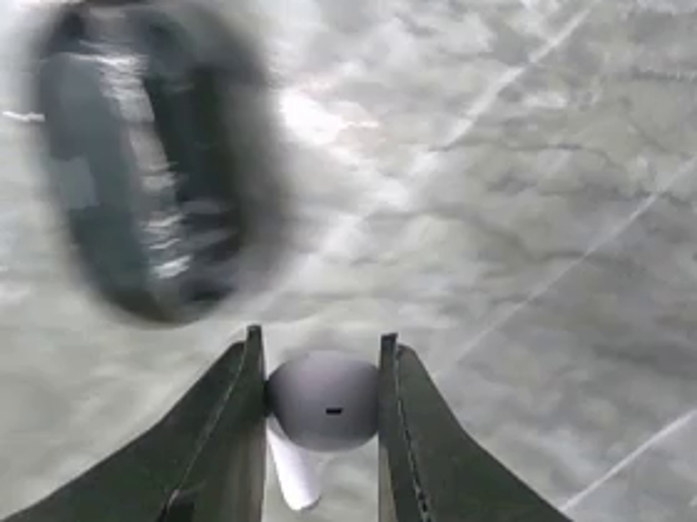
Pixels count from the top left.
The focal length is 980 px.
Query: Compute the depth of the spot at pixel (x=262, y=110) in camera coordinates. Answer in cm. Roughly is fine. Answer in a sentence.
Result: The distance between the lens and the spot at pixel (x=262, y=110) is 20 cm.
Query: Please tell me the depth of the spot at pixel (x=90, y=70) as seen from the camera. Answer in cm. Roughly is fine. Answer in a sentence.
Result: Relative to the camera, the spot at pixel (x=90, y=70) sits at a depth of 18 cm.
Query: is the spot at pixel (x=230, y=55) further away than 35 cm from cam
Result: No.
